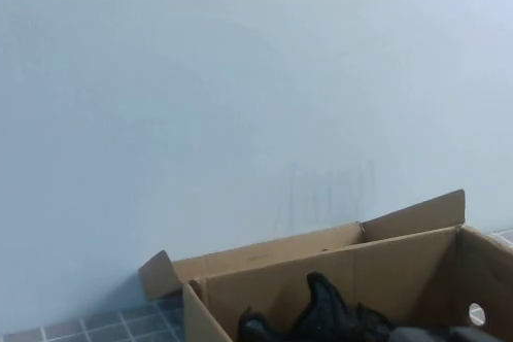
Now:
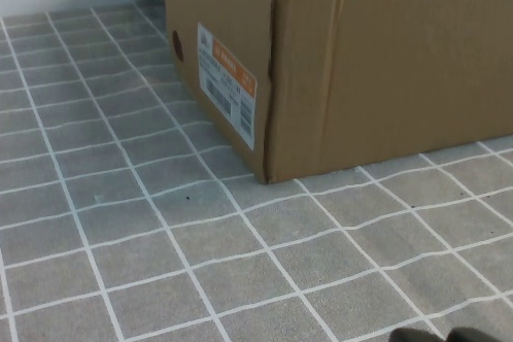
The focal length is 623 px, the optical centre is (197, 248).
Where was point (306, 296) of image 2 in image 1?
out of view
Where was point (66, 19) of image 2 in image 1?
[99, 327]
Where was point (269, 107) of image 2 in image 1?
out of view
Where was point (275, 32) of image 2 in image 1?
out of view
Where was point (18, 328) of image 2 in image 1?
out of view
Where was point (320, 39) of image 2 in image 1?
out of view
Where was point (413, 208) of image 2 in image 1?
out of view
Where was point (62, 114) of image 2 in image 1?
out of view
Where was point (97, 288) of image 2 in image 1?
out of view
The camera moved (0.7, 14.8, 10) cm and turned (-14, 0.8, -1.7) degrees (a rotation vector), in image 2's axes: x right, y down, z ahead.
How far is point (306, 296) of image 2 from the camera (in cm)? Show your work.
Match in image 1: out of view, so can't triangulate
Estimated depth ≈ 32.6 cm
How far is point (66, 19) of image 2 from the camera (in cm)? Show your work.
Match in image 1: (99, 327)
Lens distortion: small
Without the rotation = (99, 327) rotated by (14, -0.8, 1.7) degrees = (90, 171)
Parallax in y = 171 - 19 = 152 px
Pixels from centre = 171 - 248 = -77 px
Depth = (focal length · move down - pixels from centre · move ahead) / parallax = (623 · 14.8 - (-77) · 10) / 152 = (9220.4 - (-770)) / 152 = 9990.4 / 152 = 65.7 cm
